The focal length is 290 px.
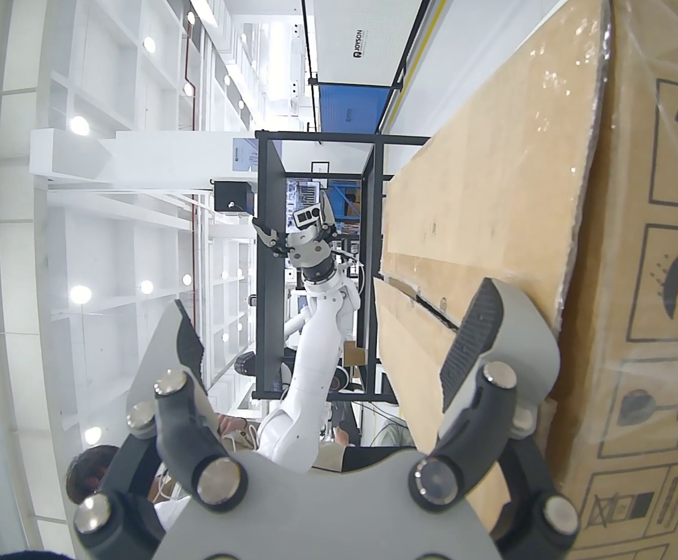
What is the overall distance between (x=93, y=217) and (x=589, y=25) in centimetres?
458.2

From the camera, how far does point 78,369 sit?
3.221m

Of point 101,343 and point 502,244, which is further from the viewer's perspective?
point 101,343

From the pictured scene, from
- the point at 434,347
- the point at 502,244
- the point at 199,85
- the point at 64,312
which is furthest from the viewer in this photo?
the point at 199,85

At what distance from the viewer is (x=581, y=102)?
7.1 cm

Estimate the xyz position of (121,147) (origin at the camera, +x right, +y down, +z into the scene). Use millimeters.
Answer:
(-2508, -1491, 3190)

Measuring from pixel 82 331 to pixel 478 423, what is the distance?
4.446 metres

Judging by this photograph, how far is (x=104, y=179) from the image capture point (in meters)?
3.165

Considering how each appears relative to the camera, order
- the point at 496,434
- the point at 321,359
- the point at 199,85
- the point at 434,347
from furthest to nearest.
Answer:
the point at 199,85 > the point at 321,359 > the point at 434,347 > the point at 496,434

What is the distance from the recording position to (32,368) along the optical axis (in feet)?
8.507

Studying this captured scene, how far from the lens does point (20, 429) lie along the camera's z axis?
2575mm

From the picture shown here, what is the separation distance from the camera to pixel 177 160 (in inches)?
127.87

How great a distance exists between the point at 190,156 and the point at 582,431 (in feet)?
12.830

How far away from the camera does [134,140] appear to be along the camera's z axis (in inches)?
125.99

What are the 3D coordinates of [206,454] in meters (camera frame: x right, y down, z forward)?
(-0.029, 0.038, 0.063)

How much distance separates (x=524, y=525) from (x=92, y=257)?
4.542 meters

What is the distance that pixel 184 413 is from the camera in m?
0.070

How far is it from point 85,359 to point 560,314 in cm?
453.6

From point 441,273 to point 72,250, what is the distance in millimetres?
4307

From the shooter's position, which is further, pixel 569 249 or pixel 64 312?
pixel 64 312

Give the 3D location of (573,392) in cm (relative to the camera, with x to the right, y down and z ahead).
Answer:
(6.6, 3.3, 8.0)

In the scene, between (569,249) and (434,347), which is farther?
(434,347)

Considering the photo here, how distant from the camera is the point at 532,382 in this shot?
7.5 cm
